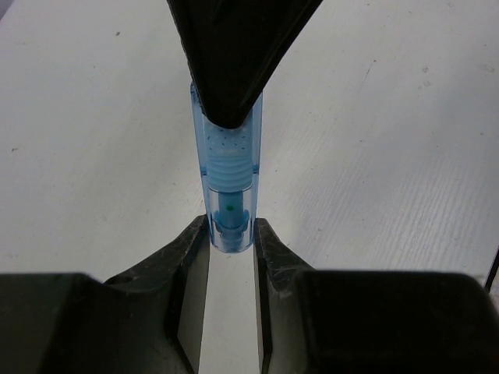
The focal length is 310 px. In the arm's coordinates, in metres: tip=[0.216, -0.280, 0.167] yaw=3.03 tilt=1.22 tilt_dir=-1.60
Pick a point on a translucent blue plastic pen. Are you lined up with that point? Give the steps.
Translucent blue plastic pen: pixel (228, 156)
Where the gripper would land, going straight down: (232, 224)
Gap right in the picture: about 0.007 m
Gap up in the picture: about 0.022 m
Picture right, in the arm's axes = (cos(yaw), sin(yaw)) = (cos(3.03), sin(3.03)) = (-0.994, 0.111)
Picture up, in the arm's axes = (-sin(yaw), cos(yaw)) = (-0.111, -0.994)
Move = gap right * picture right + gap up * picture up = 0.007 * (-0.994, 0.111) + 0.022 * (-0.111, -0.994) = (-0.009, -0.021) m
Target = tip + move = (0.216, -0.280) + (-0.009, -0.021) = (0.207, -0.301) m
Length of the move = sqrt((-0.009)^2 + (-0.021)^2) = 0.023 m
Lined up (within 0.02 m)? 0.023 >= 0.02, so no
